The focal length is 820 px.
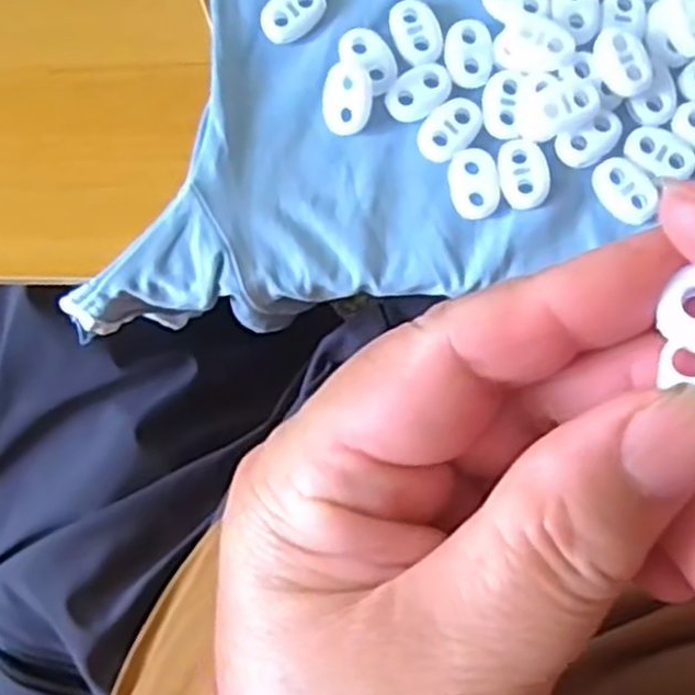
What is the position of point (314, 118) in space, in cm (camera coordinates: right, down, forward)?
(-1.1, -7.4, 26.1)

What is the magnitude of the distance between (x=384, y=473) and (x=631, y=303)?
4.7cm

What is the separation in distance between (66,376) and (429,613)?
0.229 m

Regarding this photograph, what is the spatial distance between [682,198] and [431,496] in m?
0.060

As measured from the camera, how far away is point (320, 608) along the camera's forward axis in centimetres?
12.9

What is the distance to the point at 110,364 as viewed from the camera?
31.8cm

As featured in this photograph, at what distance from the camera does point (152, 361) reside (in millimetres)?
322

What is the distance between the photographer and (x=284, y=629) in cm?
13.1

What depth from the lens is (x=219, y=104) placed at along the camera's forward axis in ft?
0.839

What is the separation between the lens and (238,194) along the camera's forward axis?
0.257 m

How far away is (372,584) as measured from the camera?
12.9 centimetres

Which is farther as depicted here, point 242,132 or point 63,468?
point 63,468

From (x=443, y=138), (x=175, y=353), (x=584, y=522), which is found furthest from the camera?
(x=175, y=353)

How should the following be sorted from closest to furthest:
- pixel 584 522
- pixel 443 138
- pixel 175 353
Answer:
1. pixel 584 522
2. pixel 443 138
3. pixel 175 353

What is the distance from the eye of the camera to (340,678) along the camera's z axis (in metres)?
0.127

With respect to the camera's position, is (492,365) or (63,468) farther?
(63,468)

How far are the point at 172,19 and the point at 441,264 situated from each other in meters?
0.123

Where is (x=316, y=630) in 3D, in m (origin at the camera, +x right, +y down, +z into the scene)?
(-0.005, 0.043, 0.129)

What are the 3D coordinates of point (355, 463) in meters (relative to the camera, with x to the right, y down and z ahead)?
(0.001, 0.018, 0.128)

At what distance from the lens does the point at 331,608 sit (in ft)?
0.422

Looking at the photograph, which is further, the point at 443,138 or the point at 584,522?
the point at 443,138

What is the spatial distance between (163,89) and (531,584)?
210mm

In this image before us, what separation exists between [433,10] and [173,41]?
8.7cm
